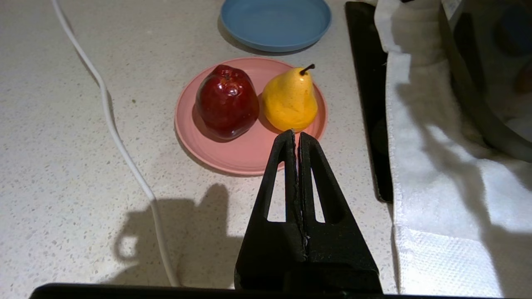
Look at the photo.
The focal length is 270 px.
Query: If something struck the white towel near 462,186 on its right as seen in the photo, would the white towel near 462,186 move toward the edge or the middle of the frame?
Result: the middle
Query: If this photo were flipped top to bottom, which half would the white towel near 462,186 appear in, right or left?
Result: right
